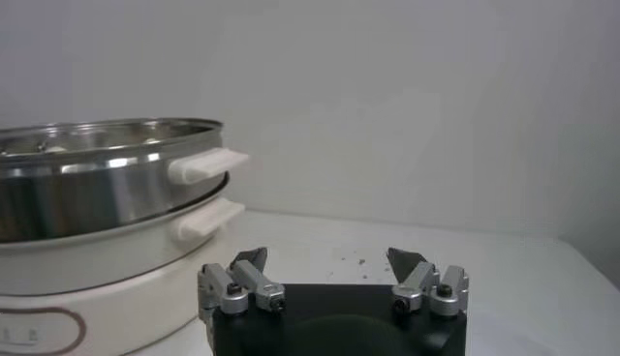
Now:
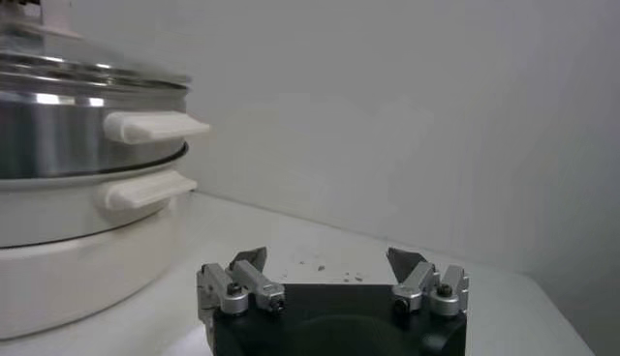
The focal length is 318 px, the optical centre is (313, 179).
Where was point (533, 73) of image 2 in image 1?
[533, 47]
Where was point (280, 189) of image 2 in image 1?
[311, 194]
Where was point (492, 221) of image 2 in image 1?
[517, 193]
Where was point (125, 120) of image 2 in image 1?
[184, 165]
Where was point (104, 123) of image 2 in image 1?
[168, 171]
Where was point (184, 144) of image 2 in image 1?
[225, 174]
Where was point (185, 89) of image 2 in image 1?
[217, 128]
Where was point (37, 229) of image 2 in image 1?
[131, 265]
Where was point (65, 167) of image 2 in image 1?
[141, 213]
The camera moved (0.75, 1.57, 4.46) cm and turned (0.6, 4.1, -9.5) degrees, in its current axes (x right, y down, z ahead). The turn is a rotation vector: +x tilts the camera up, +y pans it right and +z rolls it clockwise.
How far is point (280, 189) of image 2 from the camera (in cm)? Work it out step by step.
Match in image 1: (311, 194)
Lens distortion: small
With the camera's turn undone = (311, 194) rotated by (-0.6, -4.1, 9.5) degrees = (286, 195)
Shift in x = 286 − 280 = 6 px, too small to triangulate
Depth by eye ≈ 61.2 cm
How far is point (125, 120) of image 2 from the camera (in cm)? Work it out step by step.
Match in image 1: (184, 165)
Lens distortion: small
With the camera's turn undone = (184, 165) rotated by (-0.6, -4.1, 9.5) degrees = (161, 144)
Shift in x = 161 − 125 = 36 px
Pixels from centre = 161 − 313 = -152 px
Depth = (focal length × move right − pixels from centre × move ahead) ÷ shift = (318 × 0.75 − (-152) × 4.46) ÷ 36 = (238.5 − (-677.92)) ÷ 36 = 916.42 ÷ 36 = 25.5 cm
